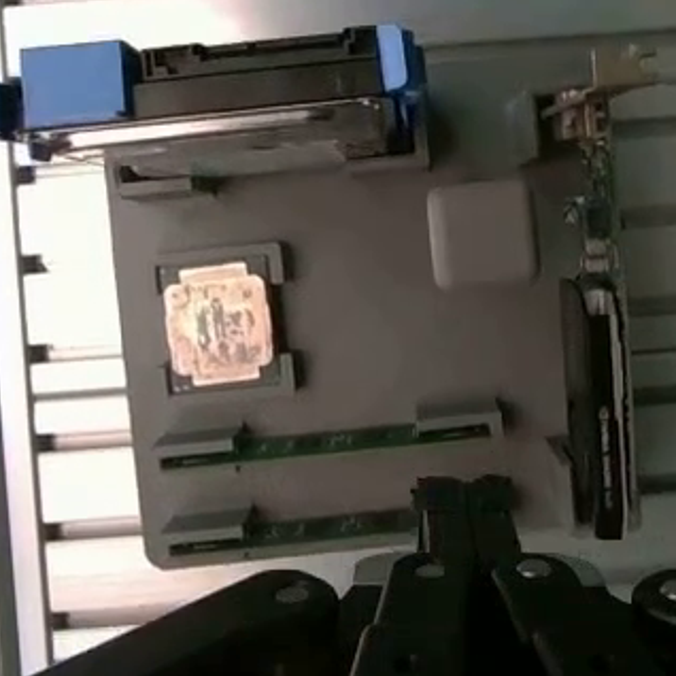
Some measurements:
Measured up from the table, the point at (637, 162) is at 0.0cm.
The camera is 37.2cm above the table.
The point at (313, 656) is 27.7cm above the table.
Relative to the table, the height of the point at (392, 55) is 16.5cm.
